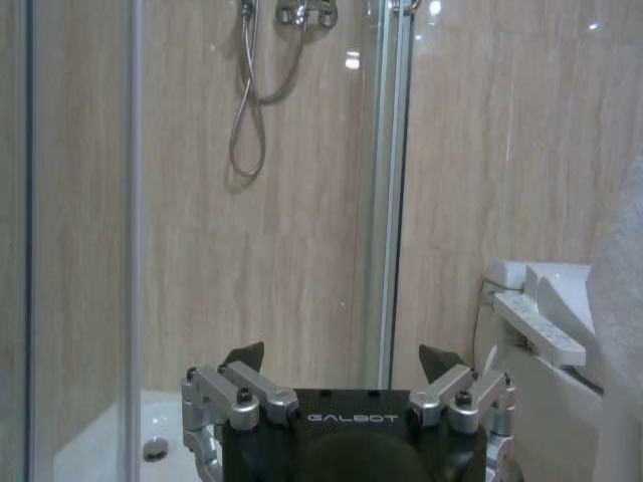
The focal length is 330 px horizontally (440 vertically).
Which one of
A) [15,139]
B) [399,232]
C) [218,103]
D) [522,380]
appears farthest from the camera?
[218,103]

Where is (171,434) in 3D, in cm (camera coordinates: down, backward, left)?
(46.3, -104.3, 50.6)

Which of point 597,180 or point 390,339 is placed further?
point 597,180

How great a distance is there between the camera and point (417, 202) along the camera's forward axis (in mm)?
1173

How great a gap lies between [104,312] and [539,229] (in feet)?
4.941

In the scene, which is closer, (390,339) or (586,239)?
(390,339)

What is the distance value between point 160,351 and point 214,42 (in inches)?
33.18

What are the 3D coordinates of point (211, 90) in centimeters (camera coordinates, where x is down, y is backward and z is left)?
(-40.1, -114.1, 40.9)

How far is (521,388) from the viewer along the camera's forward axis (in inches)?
35.10

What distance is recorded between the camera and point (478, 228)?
1.181m

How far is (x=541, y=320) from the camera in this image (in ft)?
2.690

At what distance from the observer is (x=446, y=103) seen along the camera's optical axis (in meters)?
1.175

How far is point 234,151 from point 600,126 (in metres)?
1.332

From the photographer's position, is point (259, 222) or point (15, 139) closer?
point (15, 139)

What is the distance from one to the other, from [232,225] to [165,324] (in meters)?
0.359

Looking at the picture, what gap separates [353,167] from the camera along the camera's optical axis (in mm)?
1159

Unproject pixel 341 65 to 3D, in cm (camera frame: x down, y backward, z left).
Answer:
(-47.2, -115.6, -4.6)

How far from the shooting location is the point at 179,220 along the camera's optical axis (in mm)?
1146

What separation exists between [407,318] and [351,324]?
0.206 meters

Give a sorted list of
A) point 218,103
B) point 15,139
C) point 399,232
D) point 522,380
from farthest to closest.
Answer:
point 218,103
point 522,380
point 399,232
point 15,139

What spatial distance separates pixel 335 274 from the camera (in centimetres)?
116.5

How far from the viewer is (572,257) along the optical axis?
3.931 ft

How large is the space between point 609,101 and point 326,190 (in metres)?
1.066
